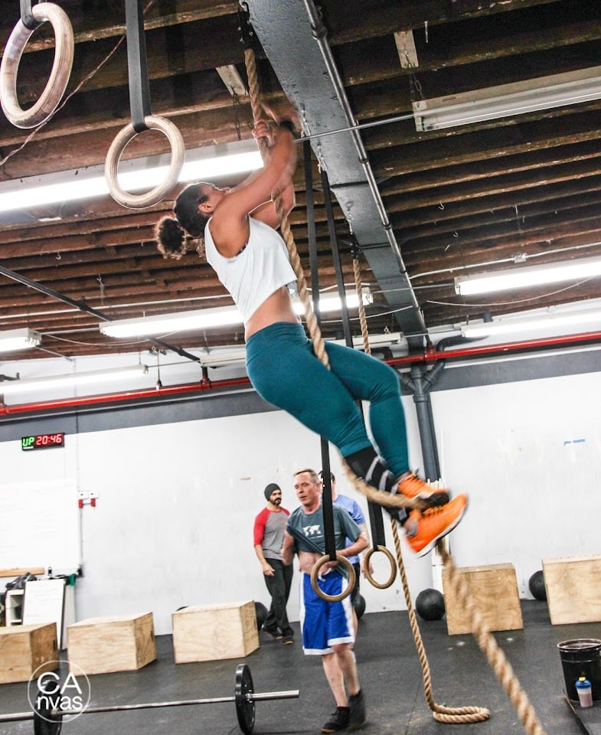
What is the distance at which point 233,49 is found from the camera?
10.3 feet

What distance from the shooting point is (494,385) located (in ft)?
28.0

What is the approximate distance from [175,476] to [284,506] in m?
1.57

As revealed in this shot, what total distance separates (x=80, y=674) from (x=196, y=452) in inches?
127

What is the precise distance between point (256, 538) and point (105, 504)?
3.05 meters

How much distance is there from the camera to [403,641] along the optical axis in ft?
21.1

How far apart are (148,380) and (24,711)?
16.1 ft

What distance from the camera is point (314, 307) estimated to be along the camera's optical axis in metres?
2.32

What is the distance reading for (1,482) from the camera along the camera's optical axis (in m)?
9.39

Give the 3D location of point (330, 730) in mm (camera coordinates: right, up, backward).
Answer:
(176, -2137, -3885)

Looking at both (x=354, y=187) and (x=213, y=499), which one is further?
(x=213, y=499)

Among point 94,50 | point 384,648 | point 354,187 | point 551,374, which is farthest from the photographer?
point 551,374

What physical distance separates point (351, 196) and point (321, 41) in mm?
1662

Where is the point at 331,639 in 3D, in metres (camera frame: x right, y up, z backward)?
(0.18, -1.63, -3.94)

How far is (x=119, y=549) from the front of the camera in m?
8.88

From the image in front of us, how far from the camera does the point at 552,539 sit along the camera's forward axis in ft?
26.3

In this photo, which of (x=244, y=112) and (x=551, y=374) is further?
(x=551, y=374)

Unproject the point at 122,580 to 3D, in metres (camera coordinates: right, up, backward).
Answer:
(-2.36, -2.84, -8.77)

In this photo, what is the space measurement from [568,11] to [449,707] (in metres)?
4.05

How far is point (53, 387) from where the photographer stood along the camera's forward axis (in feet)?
30.6

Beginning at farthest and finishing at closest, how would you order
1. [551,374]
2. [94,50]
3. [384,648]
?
1. [551,374]
2. [384,648]
3. [94,50]

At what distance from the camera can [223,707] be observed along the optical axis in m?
4.86

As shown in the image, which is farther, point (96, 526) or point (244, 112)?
point (96, 526)
